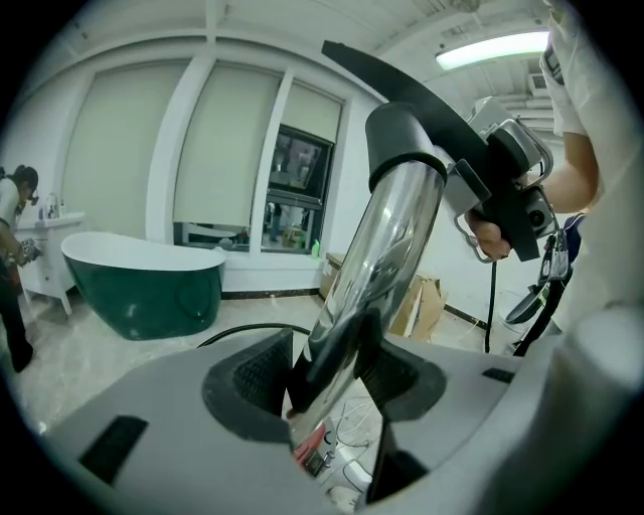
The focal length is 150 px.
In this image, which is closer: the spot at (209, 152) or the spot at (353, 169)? The spot at (209, 152).
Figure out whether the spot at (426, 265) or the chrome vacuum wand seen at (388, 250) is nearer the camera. The chrome vacuum wand seen at (388, 250).
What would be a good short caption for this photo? Gripping a metal tube in a bright room
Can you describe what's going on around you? I'm in a bright room with white walls, tall windows with pale blinds, and a freestanding tub. A shiny metal tube with a dark collar is between my gripper's jaws. One person is close by on the right, and another is standing at the far left.
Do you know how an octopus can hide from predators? An octopus can change its skin's color and texture to blend in with its surroundings.
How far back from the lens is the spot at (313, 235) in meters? About 1.88 m.
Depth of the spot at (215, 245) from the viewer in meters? About 1.52 m.
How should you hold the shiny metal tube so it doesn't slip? Firmly, with both jaws squarely around it
